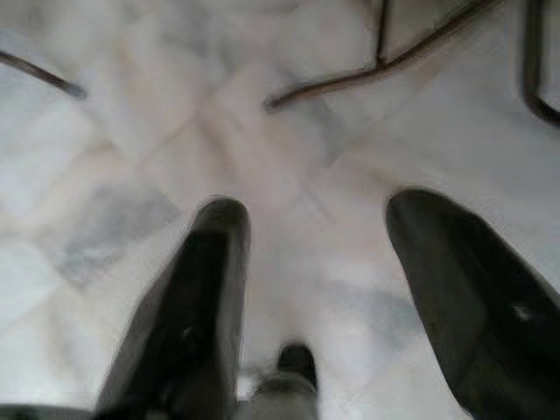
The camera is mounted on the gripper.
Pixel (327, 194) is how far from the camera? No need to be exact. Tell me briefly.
Estimated at 65 cm.
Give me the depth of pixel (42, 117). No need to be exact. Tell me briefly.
Roughly 81 cm from the viewpoint.
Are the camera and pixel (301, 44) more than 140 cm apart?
no
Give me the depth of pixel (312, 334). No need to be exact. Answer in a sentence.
The camera is 60 cm from pixel (312, 334).
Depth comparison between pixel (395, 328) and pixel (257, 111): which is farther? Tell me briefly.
Pixel (257, 111).
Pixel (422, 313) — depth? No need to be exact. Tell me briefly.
Approximately 9 cm.
